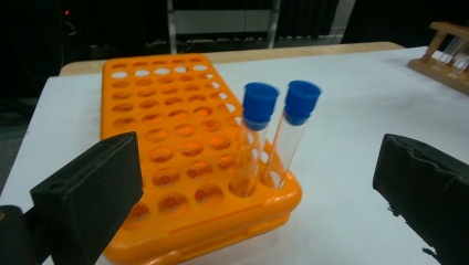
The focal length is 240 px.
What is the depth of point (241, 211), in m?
0.146
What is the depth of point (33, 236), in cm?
5.3
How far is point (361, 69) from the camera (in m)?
0.453
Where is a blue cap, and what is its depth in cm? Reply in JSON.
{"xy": [303, 93], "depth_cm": 11.6}
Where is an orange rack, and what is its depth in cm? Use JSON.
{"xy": [169, 101], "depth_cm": 23.3}
